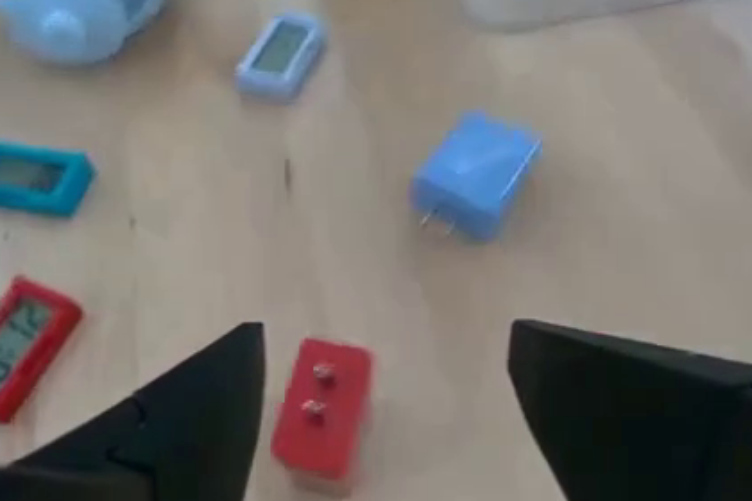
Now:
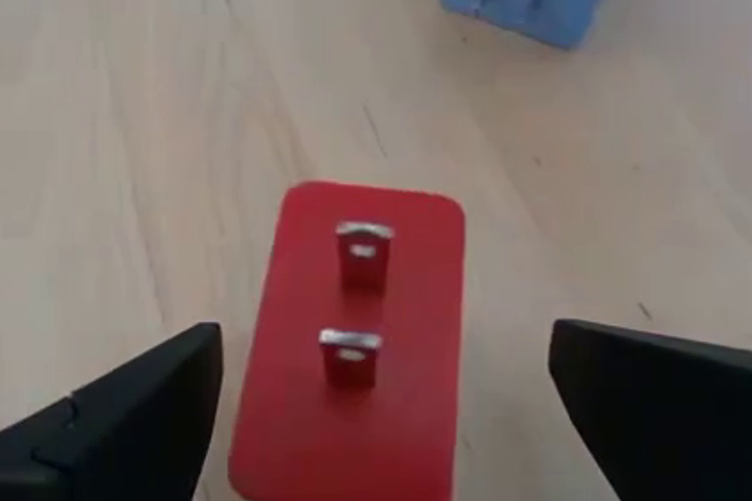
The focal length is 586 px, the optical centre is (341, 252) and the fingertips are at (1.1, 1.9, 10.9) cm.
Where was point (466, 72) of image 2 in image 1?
[418, 256]
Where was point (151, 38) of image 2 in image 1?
[246, 217]
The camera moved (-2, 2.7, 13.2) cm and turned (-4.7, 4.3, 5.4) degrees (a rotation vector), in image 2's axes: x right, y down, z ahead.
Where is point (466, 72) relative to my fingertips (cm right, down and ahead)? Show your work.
Same point in image 1: (418, 256)
Lens distortion: small
With the camera's turn undone = (418, 256) rotated by (4.7, -4.3, -5.4) degrees = (372, 203)
Shift in y = 203 - 72 = 131 px
Pixels from centre = 203 - 252 = -49 px
Depth = (focal length · move down - pixels from centre · move ahead) / shift = (586 · 2.7 - (-49) · 13.2) / 131 = (1582.2 - (-646.8)) / 131 = 2229 / 131 = 17.0 cm
Right of the camera = (x - centre x) · depth / focal length = (466 - 341) · 17.0 / 586 = 3.6 cm
Down from the camera = (y - centre y) · depth / focal length = (72 - 252) · 17.0 / 586 = -5.2 cm
Offset = (right, down, depth) - fingertips = (3.6, -5.2, 17.0) - (1.1, 1.9, 10.9) = (2.5, -7.1, 6.1) cm
Between the fingers? no
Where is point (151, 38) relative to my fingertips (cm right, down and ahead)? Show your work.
Same point in image 1: (246, 217)
Lens distortion: small
With the camera's turn undone = (246, 217) rotated by (4.7, -4.3, -5.4) degrees = (194, 179)
Shift in y = 179 - 38 = 141 px
Pixels from centre = 179 - 252 = -73 px
Depth = (focal length · move down - pixels from centre · move ahead) / shift = (586 · 2.7 - (-73) · 13.2) / 141 = (1582.2 - (-963.6)) / 141 = 2545.8 / 141 = 18.1 cm
Right of the camera = (x - centre x) · depth / focal length = (151 - 341) · 18.1 / 586 = -5.9 cm
Down from the camera = (y - centre y) · depth / focal length = (38 - 252) · 18.1 / 586 = -6.6 cm
Offset = (right, down, depth) - fingertips = (-5.9, -6.6, 18.1) - (1.1, 1.9, 10.9) = (-7.0, -8.5, 7.2) cm
Between the fingers? no
